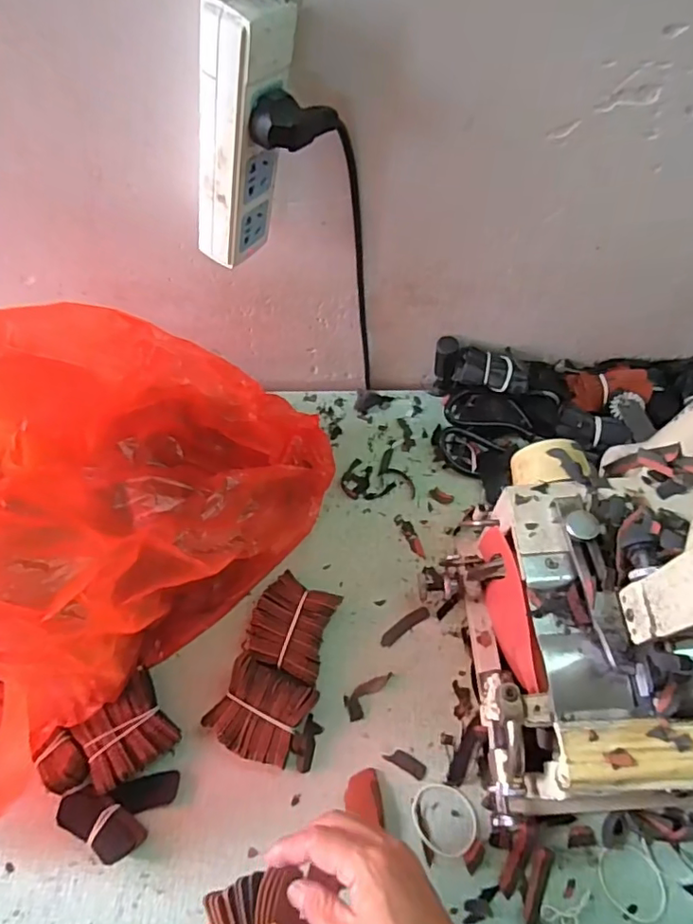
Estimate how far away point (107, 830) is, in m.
0.444
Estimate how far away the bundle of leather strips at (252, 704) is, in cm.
48.0
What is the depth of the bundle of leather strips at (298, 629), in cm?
52.7
